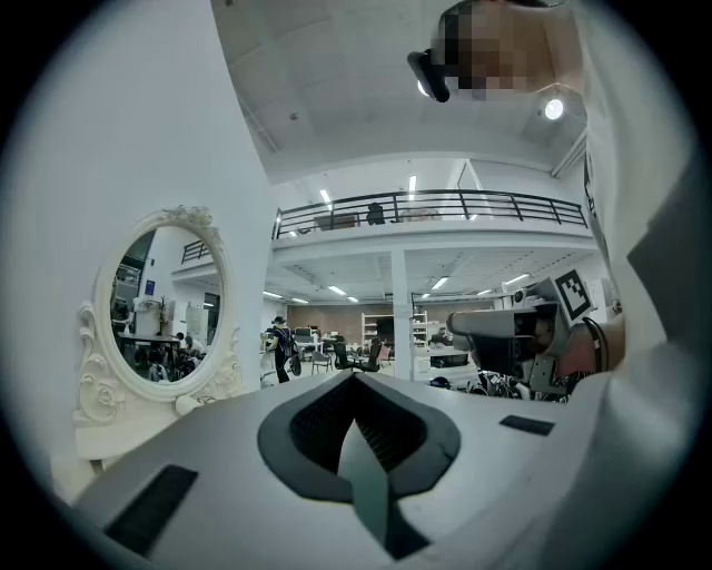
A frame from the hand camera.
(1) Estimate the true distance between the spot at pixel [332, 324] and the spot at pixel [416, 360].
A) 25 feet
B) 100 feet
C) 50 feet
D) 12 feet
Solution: D) 12 feet
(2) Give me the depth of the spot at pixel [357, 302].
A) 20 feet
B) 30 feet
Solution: A) 20 feet
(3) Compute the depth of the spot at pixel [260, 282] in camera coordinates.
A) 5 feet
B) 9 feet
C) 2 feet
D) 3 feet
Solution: D) 3 feet
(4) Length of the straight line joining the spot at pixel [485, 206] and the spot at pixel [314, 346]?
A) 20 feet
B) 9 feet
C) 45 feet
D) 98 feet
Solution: A) 20 feet
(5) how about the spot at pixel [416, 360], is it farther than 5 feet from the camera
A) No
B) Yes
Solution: B) Yes
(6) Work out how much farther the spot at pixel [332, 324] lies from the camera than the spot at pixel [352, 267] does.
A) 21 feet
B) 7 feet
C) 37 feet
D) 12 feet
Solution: B) 7 feet
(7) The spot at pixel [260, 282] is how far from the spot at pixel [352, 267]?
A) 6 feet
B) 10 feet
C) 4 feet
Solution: B) 10 feet
